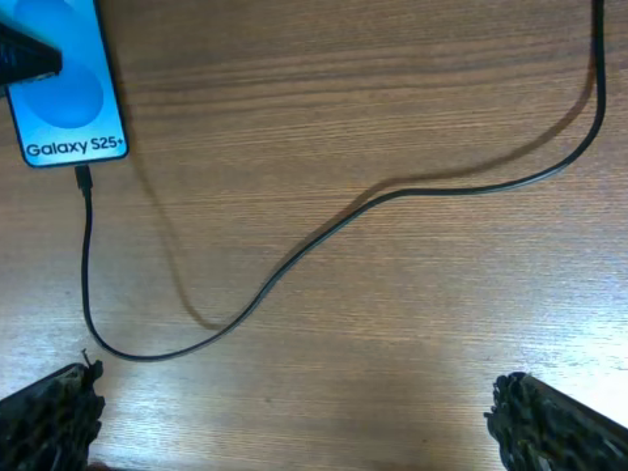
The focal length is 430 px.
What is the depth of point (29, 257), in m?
0.395
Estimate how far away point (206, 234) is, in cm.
34.6
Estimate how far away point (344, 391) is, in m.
0.332
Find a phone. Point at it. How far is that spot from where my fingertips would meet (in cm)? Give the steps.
Where the fingertips would meet: at (300, 391), depth ≈ 9.5 cm
Phone: at (64, 105), depth ≈ 33.6 cm
Ahead = object depth - fingertip depth = 33.6 - 9.5 = 24.1 cm
Right of the fingertips ≈ -18.8 cm
Down from the fingertips ≈ -13.8 cm
Straight-line distance = √(ahead² + right² + down²) = √(24.1² + (-18.8)² + (-13.8)²) = 33.5 cm
